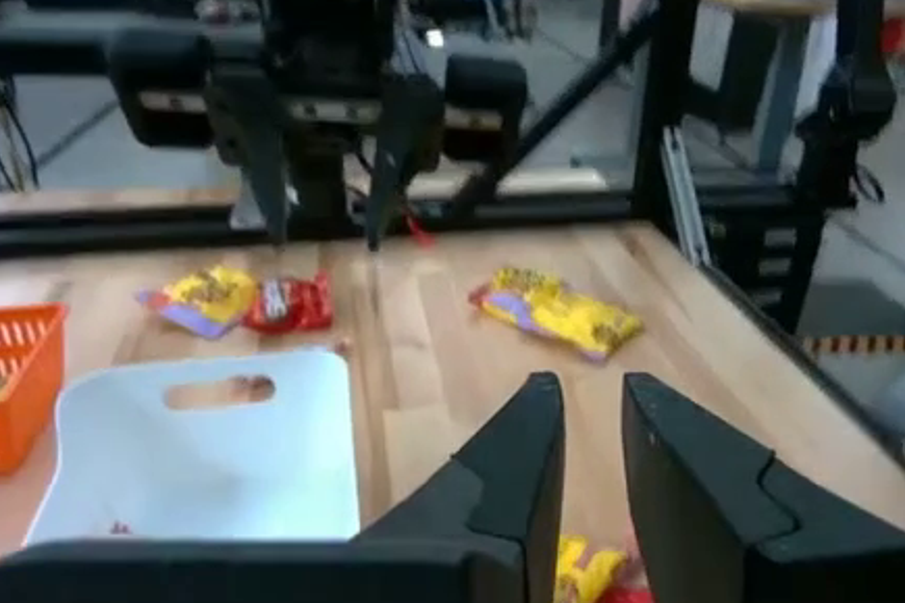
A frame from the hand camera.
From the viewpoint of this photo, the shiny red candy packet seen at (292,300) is 53.9 cm away.
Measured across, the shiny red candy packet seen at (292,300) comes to 6.0 cm.
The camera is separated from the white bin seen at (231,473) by 38.4 cm.
